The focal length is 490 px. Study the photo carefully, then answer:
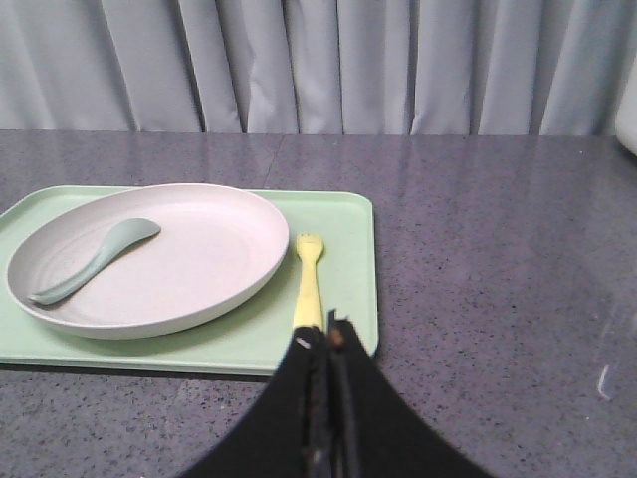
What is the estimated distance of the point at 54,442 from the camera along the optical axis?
28.4 centimetres

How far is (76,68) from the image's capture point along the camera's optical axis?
2.467 feet

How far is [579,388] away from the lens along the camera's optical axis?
314mm

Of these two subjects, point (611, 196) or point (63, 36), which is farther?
point (63, 36)

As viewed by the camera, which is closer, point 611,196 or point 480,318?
point 480,318

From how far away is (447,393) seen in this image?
0.311 meters

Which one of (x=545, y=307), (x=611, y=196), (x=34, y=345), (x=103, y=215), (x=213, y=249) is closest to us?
(x=34, y=345)

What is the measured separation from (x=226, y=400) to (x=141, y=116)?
59.1 cm

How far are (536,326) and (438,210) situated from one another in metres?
0.188

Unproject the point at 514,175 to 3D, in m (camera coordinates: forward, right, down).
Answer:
(0.608, 0.245, -0.064)

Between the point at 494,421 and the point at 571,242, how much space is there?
244 millimetres

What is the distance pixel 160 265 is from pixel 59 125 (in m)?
0.497

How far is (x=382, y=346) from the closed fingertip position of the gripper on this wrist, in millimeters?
243

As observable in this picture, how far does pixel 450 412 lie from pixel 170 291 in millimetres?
235

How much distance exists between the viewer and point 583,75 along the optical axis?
0.689 metres

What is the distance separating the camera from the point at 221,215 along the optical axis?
508mm

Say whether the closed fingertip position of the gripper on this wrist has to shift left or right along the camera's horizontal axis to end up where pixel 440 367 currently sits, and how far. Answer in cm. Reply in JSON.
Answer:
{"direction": "right", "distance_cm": 8.1}

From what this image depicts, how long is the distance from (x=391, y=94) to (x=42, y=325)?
551 mm

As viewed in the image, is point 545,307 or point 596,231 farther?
point 596,231

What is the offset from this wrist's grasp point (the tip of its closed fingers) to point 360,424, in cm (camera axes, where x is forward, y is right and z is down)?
(-4.4, 0.4, -0.3)

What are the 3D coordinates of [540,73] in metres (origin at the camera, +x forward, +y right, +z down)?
(0.698, 0.319, -0.218)

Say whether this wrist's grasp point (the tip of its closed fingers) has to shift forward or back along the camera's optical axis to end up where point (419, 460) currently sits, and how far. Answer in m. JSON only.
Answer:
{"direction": "back", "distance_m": 0.053}

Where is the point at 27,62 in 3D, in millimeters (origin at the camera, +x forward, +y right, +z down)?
(751, -437, -251)

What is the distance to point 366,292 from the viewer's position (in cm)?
40.1

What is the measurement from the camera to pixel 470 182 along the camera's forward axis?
23.29 inches

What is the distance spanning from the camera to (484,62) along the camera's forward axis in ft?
2.277

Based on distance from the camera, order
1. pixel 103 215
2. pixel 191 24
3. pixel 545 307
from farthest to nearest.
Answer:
pixel 191 24
pixel 103 215
pixel 545 307
